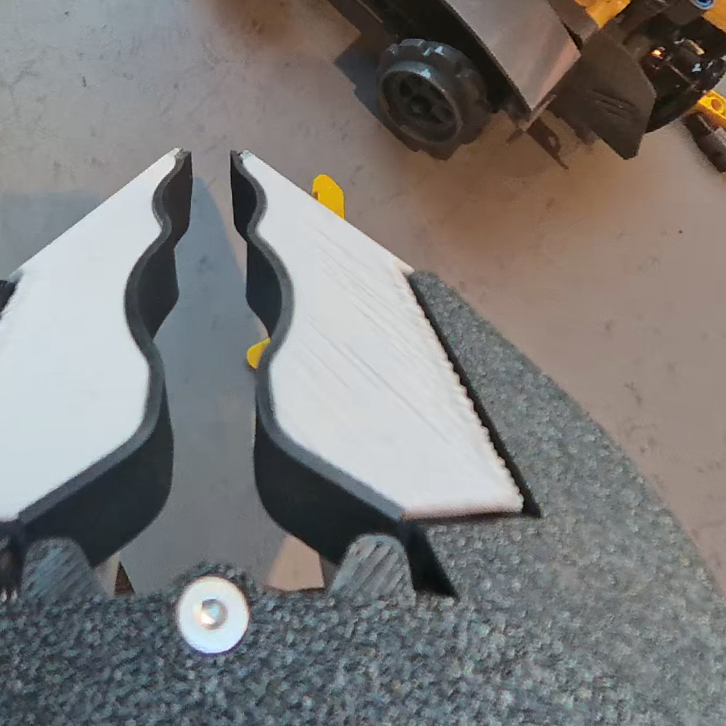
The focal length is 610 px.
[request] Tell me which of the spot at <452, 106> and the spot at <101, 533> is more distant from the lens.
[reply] The spot at <452, 106>.
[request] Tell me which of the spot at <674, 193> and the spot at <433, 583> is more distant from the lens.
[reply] The spot at <674, 193>.
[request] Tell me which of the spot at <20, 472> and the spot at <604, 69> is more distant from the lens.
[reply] The spot at <604, 69>.
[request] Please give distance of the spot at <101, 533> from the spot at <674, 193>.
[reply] 9.6 in.
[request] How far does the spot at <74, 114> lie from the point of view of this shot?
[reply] 6.7 in.
